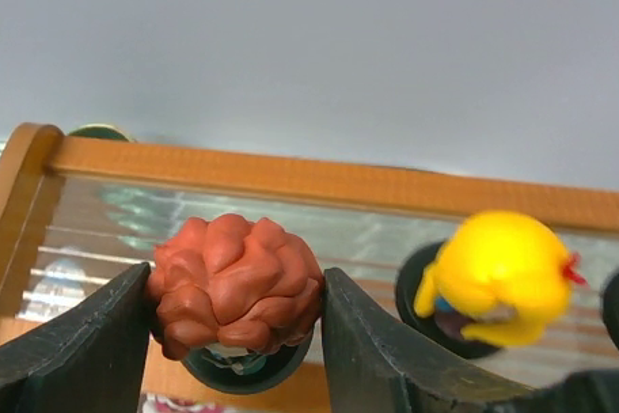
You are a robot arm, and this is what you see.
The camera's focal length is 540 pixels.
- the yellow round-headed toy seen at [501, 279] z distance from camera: 146mm
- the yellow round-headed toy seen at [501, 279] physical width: 37mm
